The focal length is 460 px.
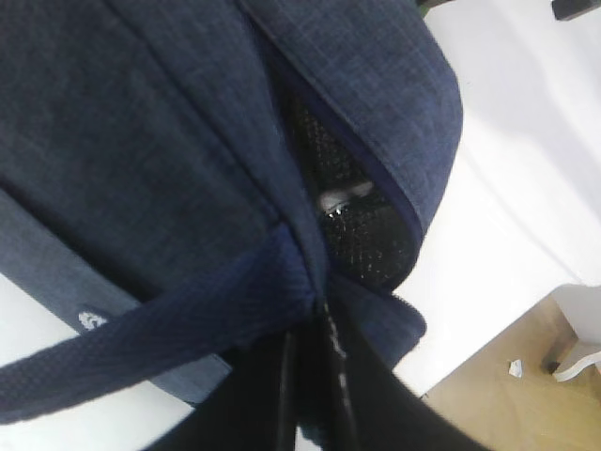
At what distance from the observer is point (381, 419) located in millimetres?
72

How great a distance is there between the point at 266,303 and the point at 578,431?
5.269 feet

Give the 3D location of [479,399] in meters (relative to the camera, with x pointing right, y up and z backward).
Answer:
(0.477, -0.505, -1.243)

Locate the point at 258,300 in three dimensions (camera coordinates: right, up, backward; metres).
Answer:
(-0.009, -0.019, -0.096)

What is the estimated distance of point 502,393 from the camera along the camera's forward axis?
1.276m

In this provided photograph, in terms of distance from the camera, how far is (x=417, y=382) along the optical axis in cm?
29.5

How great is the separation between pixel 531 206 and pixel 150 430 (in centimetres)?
31.8

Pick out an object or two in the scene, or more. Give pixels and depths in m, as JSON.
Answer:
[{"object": "light wood-toned floor", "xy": [507, 396], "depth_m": 1.280}]

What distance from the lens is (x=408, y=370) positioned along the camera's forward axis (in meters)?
0.295

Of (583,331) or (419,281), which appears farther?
(583,331)

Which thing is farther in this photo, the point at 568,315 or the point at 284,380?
the point at 568,315

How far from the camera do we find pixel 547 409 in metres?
1.318

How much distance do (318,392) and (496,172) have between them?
1.046 ft

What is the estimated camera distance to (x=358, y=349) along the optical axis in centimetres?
9.2

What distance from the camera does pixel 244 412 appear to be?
0.074 meters

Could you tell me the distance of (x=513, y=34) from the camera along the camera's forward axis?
0.419 m

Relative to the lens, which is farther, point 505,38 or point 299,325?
point 505,38

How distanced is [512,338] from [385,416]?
1.430 meters
